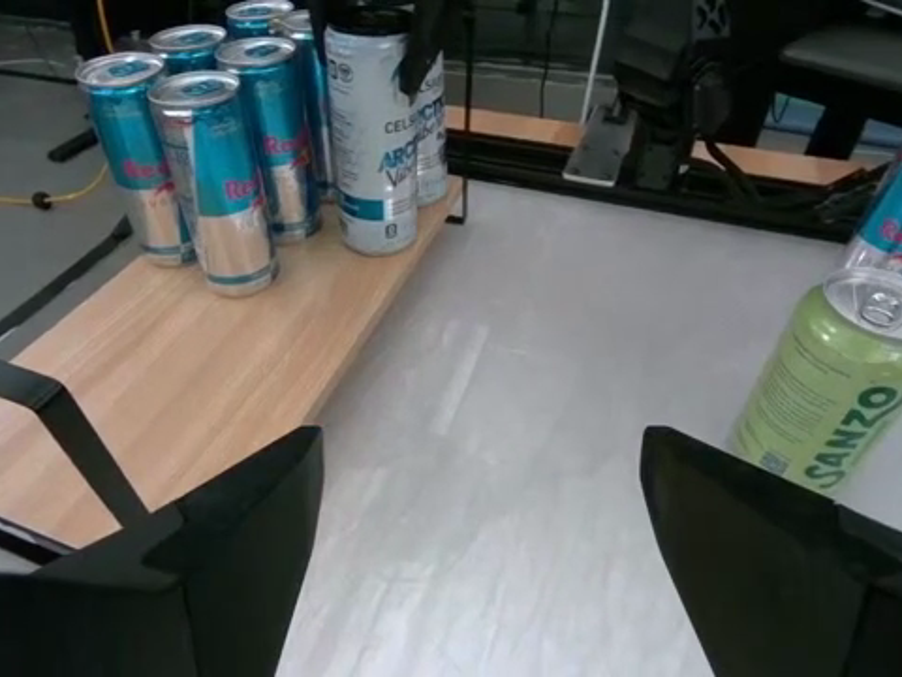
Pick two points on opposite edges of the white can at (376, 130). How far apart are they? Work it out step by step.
Physical span: about 5.2 cm
Edges: (334, 133), (414, 129)
Span in pixels = sqrt((414 - 334)^2 + (133 - 129)^2) = 80 px
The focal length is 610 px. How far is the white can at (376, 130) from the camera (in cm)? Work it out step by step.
Depth = focal length * physical span / span in pixels = 610 * 5.2 / 80 = 39.6 cm
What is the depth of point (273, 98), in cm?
38.6
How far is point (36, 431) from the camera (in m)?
0.323
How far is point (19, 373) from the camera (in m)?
0.181
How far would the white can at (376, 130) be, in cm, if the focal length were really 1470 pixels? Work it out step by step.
Depth = focal length * physical span / span in pixels = 1470 * 5.2 / 80 = 95.5 cm
